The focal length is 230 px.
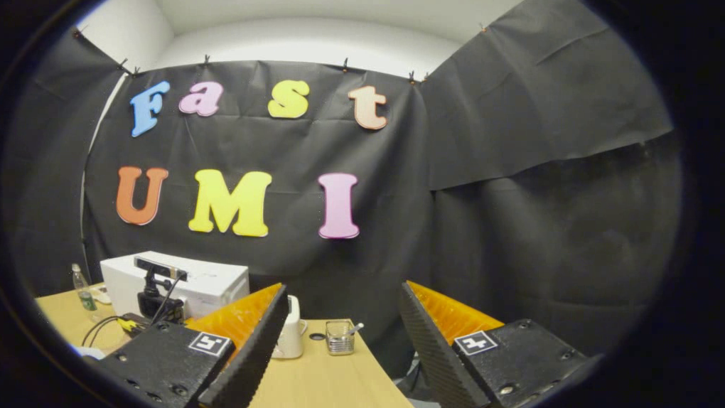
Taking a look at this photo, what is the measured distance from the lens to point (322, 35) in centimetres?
128.9

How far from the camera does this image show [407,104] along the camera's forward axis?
1.121 meters

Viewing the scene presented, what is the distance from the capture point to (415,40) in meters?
1.593

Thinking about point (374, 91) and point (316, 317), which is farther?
point (374, 91)

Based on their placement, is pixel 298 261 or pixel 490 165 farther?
pixel 298 261

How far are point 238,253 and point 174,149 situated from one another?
0.629 metres

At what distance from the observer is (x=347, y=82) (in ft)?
3.547

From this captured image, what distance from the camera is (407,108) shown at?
1.119m

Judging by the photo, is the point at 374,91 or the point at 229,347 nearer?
the point at 229,347

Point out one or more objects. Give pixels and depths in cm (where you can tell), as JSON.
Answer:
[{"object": "table", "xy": [319, 391]}, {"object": "microwave", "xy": [205, 283], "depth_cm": 43.8}]

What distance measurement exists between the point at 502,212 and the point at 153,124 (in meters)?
1.554

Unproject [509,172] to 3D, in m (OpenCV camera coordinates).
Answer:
(0.501, -0.113, 0.650)

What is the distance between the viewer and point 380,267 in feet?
3.213

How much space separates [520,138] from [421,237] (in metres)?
0.644

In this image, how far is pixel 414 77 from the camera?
1219mm

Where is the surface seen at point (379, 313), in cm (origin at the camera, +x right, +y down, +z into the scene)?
(9.3, 57.3, 94.5)

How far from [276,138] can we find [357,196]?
470 millimetres

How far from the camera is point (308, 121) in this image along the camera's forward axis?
38.96 inches
